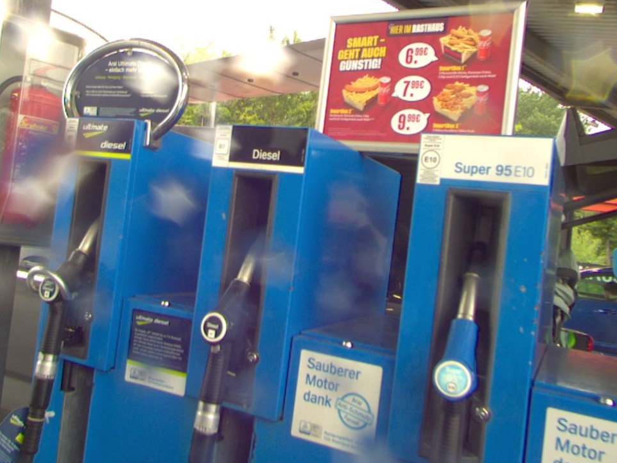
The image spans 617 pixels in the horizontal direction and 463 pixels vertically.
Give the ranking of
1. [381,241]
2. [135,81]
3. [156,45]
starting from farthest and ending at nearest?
[381,241]
[156,45]
[135,81]

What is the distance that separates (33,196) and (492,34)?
4.16 ft

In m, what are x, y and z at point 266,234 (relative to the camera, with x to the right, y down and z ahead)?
(-0.13, 0.01, 1.91)

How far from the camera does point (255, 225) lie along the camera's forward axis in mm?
1841

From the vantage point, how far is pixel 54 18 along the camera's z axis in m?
1.83

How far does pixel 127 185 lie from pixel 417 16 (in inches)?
26.7

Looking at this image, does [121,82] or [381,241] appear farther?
[381,241]

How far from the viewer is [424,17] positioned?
1417 millimetres

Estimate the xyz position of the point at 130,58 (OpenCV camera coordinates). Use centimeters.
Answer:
(-41, -38, 141)

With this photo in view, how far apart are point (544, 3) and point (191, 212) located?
33.1 inches

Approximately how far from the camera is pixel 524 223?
1097 mm

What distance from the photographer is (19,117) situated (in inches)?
65.6

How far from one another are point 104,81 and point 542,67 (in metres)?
0.95

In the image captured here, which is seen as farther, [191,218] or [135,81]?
[191,218]

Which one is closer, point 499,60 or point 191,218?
point 499,60

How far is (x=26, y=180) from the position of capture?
5.44 feet

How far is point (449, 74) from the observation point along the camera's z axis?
1437 millimetres

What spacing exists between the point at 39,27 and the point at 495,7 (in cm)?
122

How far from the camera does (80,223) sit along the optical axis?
1.88 meters

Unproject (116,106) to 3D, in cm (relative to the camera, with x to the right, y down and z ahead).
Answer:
(-45, -28, 144)

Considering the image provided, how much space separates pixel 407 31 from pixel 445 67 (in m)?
0.10

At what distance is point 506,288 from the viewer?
7.66 ft

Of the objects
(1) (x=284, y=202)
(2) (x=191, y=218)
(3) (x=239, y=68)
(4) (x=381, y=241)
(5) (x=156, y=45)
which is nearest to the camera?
(1) (x=284, y=202)
